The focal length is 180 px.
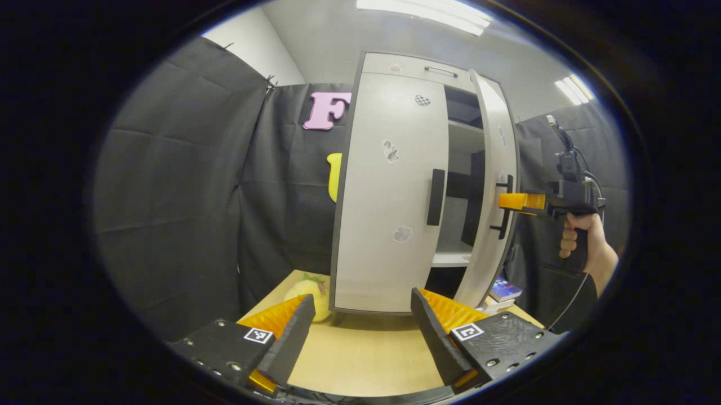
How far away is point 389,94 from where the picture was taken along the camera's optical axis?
17.07 inches

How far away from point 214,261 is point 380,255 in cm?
91.9

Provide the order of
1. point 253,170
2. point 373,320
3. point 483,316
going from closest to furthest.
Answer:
point 483,316 → point 373,320 → point 253,170

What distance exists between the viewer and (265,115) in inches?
38.95

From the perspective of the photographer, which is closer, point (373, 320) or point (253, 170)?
point (373, 320)

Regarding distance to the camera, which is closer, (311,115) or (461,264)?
(461,264)

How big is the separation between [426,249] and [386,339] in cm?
43.7

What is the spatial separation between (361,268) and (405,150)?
39.6 cm

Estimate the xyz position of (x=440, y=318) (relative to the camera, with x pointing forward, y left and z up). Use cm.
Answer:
(8.8, -5.4, -8.6)

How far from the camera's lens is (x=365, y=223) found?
481mm

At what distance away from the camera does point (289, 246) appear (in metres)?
1.09

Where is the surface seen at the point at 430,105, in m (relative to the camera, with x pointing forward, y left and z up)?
(0.430, -0.214, 0.340)

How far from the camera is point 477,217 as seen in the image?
673 millimetres

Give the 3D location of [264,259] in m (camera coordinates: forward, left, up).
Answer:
(1.082, 0.657, -0.431)

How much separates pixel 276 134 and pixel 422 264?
1175 mm

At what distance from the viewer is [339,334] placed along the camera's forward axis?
0.51m

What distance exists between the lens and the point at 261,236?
106.2 centimetres

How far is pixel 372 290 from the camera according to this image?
50.2 cm

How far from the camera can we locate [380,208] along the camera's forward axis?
47.4 centimetres

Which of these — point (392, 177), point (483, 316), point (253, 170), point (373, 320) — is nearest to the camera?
point (483, 316)

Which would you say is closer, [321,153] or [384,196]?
[384,196]

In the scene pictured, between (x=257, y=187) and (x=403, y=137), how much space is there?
97.0 centimetres

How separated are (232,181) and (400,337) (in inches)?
49.03
